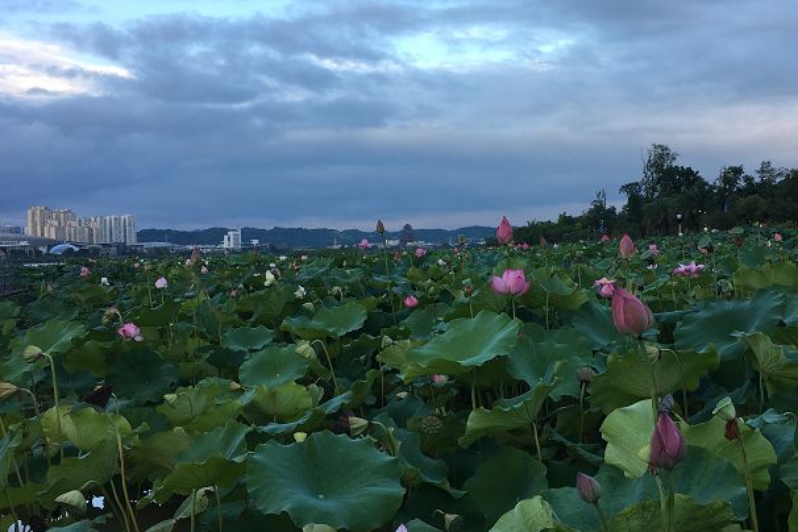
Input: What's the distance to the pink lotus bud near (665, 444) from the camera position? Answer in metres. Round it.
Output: roughly 1.7 metres
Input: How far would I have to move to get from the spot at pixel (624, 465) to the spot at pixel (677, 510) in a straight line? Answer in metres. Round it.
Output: roughly 0.4 metres
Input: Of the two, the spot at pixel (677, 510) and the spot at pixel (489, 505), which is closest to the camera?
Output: the spot at pixel (677, 510)
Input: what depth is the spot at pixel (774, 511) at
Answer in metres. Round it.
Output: roughly 2.2 metres
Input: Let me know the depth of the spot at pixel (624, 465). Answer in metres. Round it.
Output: roughly 2.1 metres
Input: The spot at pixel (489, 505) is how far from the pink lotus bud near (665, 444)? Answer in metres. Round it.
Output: roughly 0.9 metres
